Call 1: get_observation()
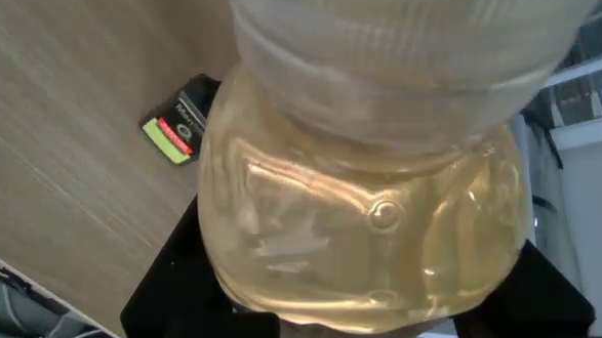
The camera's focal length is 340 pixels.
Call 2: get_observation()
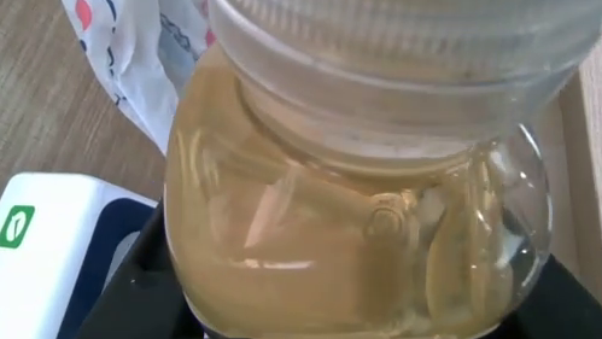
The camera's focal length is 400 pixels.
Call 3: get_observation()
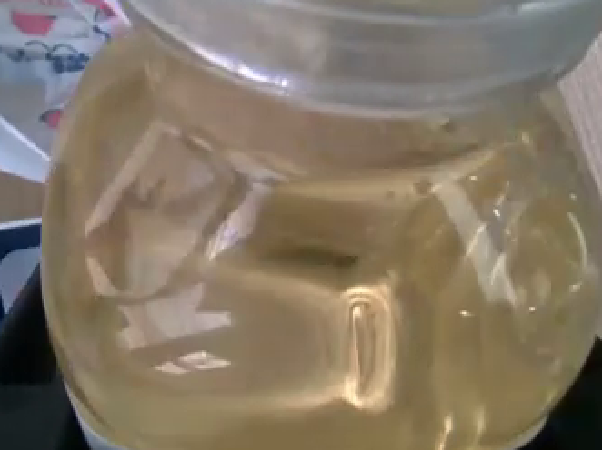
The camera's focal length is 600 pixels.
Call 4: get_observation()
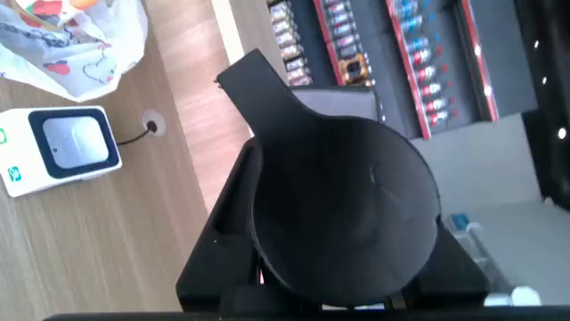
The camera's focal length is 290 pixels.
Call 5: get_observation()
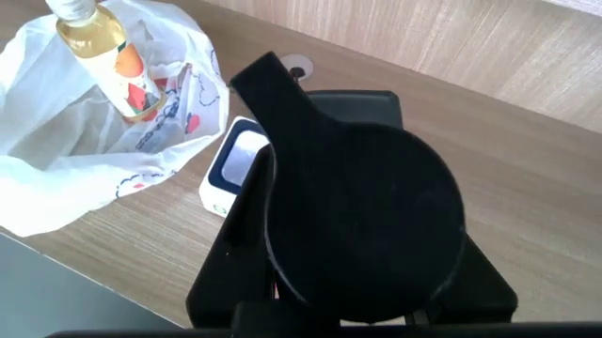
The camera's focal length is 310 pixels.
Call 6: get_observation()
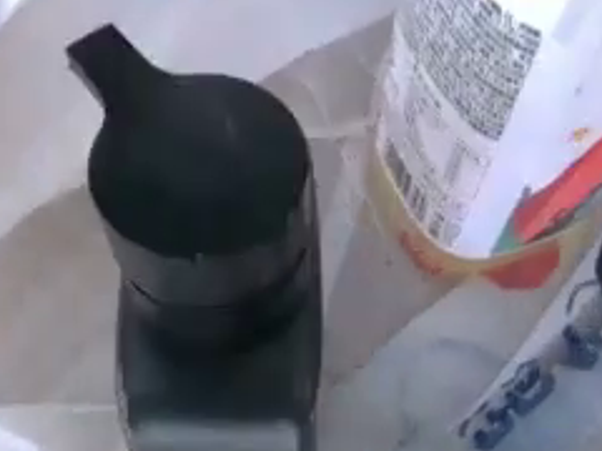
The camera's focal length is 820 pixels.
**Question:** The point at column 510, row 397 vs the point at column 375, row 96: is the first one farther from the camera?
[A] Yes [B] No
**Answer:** [B] No

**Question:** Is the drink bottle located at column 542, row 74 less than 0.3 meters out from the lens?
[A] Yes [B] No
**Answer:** [A] Yes

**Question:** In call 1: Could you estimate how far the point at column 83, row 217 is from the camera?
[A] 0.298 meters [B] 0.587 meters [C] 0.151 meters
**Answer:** [A] 0.298 meters

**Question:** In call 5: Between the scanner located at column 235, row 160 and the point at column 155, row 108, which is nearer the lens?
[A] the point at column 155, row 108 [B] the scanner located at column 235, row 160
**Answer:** [B] the scanner located at column 235, row 160

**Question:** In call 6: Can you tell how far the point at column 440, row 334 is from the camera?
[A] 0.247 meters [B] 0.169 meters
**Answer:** [A] 0.247 meters

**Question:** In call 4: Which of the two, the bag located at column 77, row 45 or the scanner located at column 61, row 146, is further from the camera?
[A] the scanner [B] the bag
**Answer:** [B] the bag

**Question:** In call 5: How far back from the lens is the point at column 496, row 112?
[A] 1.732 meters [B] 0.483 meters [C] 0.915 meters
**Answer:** [B] 0.483 meters

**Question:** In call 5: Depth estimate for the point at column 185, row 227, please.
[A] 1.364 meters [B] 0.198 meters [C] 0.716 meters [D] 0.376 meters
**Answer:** [D] 0.376 meters

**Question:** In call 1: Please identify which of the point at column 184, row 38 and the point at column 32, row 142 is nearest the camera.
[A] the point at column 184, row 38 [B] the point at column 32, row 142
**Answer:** [B] the point at column 32, row 142

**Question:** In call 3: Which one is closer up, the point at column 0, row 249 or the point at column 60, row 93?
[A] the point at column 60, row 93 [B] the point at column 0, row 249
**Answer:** [B] the point at column 0, row 249

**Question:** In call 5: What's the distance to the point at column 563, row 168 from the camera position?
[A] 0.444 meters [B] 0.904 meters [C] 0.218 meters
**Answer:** [A] 0.444 meters

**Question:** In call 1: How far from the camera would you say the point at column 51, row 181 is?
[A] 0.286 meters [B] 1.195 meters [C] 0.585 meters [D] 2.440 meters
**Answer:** [A] 0.286 meters

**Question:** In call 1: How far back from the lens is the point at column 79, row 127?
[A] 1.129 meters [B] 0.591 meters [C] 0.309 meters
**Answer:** [C] 0.309 meters

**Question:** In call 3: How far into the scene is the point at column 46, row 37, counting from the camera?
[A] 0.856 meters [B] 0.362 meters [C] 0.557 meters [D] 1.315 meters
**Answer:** [B] 0.362 meters

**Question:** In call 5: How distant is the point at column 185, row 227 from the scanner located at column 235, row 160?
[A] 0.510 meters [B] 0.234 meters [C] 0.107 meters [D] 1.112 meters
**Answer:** [C] 0.107 meters

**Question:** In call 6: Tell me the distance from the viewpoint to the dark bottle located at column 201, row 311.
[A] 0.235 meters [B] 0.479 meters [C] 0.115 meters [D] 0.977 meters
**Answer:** [C] 0.115 meters

